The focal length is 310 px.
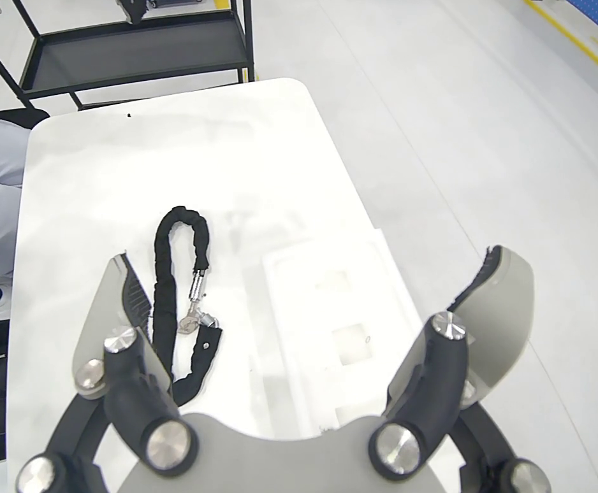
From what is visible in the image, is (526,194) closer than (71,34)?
No

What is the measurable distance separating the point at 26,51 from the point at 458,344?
2.549 metres

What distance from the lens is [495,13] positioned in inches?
82.22

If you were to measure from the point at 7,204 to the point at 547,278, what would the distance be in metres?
1.738

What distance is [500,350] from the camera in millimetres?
73

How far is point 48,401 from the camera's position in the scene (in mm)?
391

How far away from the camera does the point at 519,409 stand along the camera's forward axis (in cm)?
98.1

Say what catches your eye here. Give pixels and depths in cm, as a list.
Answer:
- black shelf cart (134, 39): 104.5 cm
- small silvery key (191, 321): 45.3 cm

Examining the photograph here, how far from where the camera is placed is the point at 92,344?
8.5cm

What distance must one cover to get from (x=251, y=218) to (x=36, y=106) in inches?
65.59

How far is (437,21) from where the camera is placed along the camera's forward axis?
1.959 meters

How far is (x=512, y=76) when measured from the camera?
175.1cm

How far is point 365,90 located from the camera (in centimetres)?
160.2

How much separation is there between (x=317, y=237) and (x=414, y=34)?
2031mm

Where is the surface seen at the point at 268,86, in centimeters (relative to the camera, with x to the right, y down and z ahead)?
(-7.6, -36.5, 67.5)

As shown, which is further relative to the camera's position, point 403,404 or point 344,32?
point 344,32

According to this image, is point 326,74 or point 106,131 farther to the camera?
point 326,74

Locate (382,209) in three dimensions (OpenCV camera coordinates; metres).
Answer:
(0.340, -0.155, 1.282)
